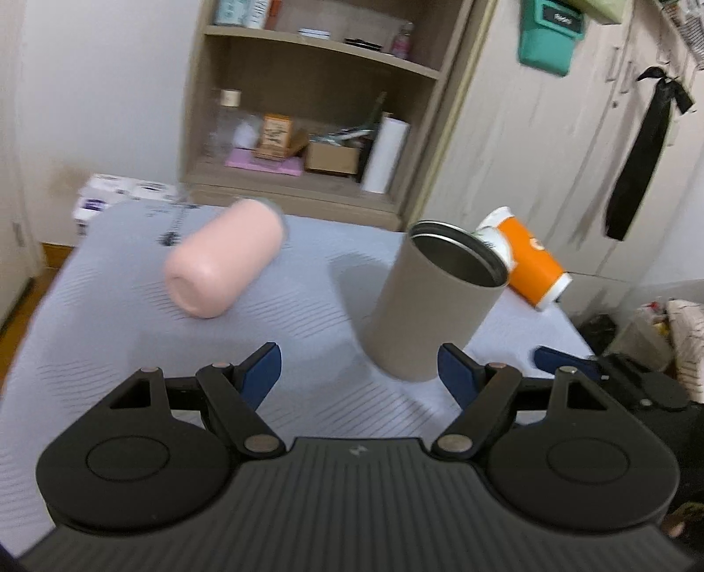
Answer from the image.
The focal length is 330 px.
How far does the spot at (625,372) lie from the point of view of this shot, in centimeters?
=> 16.2 cm
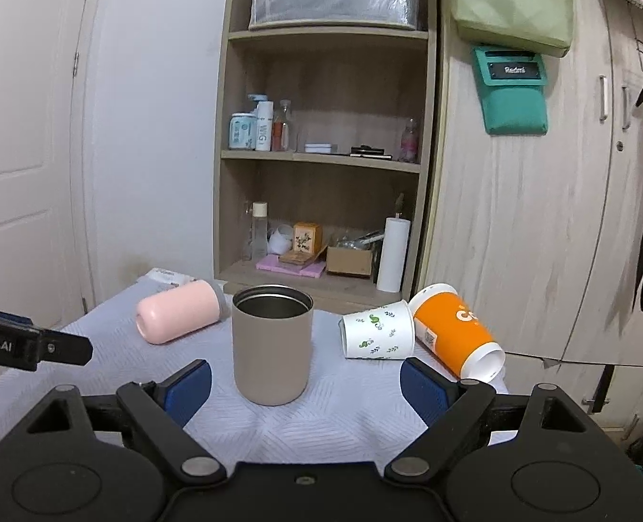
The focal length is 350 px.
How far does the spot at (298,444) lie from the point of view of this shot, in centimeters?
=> 28.3 cm
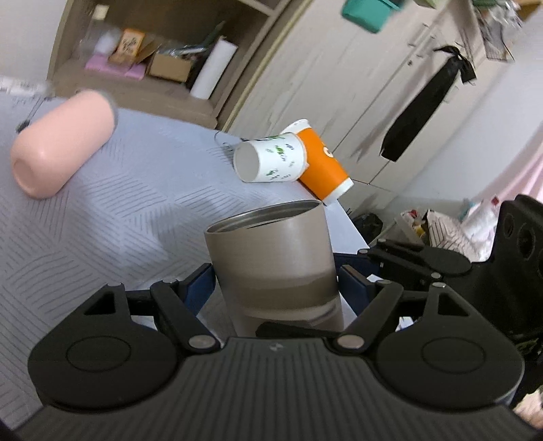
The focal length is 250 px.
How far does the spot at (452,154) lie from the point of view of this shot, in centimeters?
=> 115.0 cm
